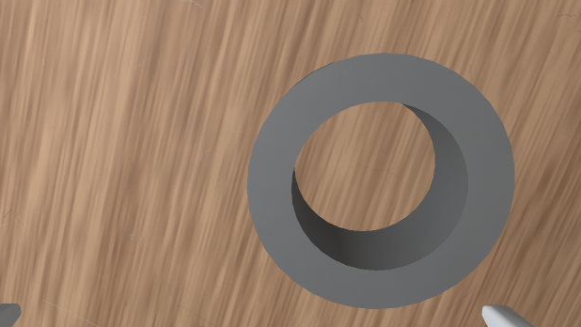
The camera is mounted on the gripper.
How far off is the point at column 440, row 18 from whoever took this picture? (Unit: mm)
212
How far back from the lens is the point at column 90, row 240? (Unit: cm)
24.6
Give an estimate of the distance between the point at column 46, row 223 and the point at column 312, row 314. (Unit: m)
0.164
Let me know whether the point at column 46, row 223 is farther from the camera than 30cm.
no
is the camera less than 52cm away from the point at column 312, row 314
yes
